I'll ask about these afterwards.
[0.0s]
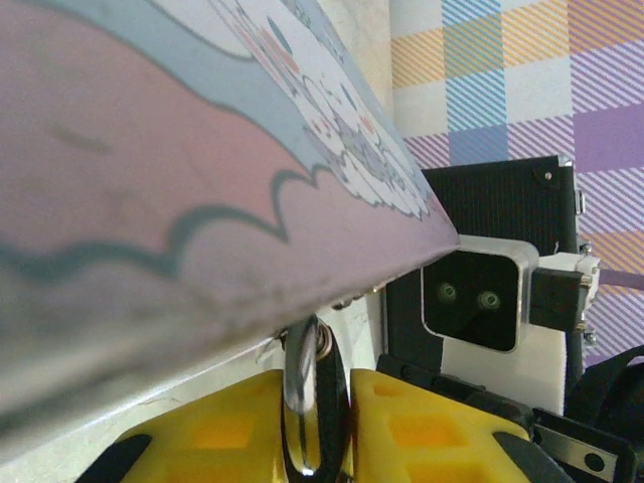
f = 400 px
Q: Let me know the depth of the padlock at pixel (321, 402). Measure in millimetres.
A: 71
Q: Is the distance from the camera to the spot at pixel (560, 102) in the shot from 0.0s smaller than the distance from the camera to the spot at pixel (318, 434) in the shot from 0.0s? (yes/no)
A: no
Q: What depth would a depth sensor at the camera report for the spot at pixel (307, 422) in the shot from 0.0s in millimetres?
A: 66
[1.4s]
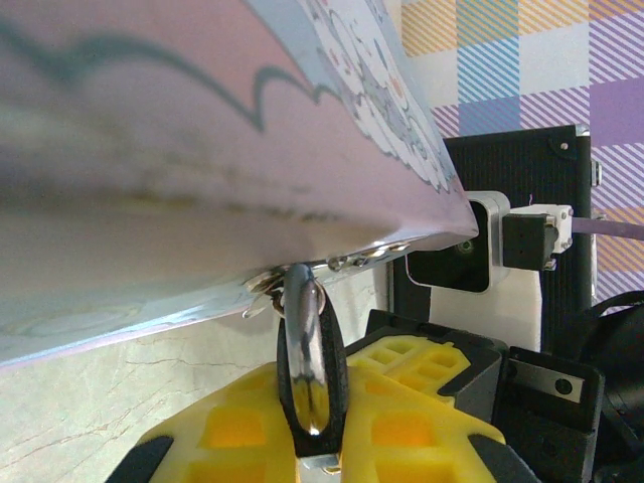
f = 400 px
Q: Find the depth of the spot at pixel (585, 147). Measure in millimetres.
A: 393
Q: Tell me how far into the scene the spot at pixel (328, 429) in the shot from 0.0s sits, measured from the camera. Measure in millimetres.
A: 71
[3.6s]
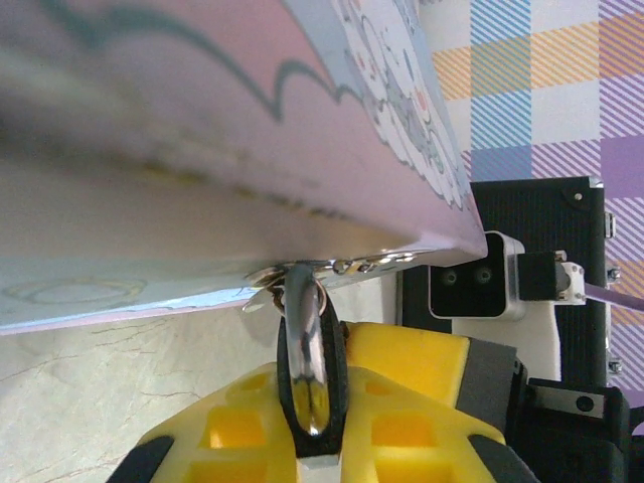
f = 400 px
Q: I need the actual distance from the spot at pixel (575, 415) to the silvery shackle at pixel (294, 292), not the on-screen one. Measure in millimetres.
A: 117
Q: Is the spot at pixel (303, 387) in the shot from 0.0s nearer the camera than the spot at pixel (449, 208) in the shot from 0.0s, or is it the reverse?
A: spot at pixel (303, 387) in the shot from 0.0s
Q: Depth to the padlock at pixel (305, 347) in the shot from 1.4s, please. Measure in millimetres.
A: 69
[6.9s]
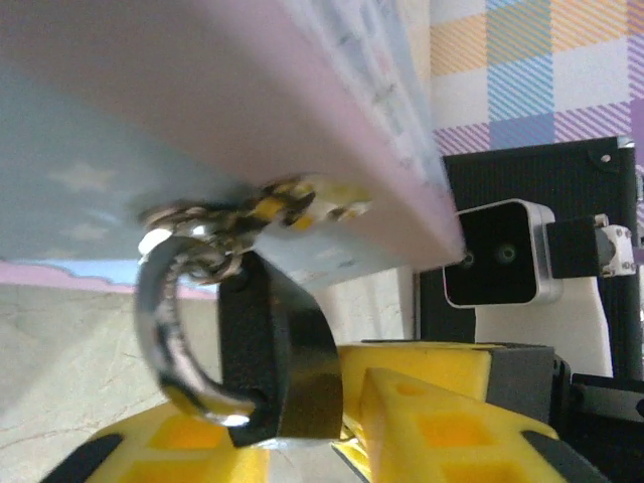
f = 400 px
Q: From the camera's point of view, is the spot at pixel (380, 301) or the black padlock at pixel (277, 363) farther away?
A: spot at pixel (380, 301)
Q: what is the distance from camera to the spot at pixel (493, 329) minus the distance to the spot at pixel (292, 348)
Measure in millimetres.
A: 82
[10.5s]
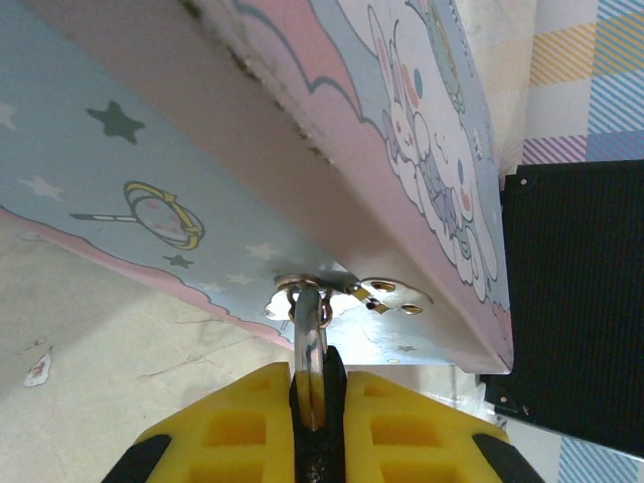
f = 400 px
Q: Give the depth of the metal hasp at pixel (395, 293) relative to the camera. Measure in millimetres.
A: 91
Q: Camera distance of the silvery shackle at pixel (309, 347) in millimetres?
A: 77
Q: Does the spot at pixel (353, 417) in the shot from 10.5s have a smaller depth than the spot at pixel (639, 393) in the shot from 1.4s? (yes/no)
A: yes
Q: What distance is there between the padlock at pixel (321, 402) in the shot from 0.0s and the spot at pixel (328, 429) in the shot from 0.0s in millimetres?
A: 5
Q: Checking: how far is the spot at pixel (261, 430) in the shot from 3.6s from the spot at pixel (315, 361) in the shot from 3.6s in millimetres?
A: 16
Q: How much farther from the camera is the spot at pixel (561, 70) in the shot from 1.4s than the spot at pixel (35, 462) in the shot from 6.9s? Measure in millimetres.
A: 464
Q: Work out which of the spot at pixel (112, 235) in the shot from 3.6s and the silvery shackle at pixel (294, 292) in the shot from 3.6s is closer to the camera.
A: spot at pixel (112, 235) in the shot from 3.6s
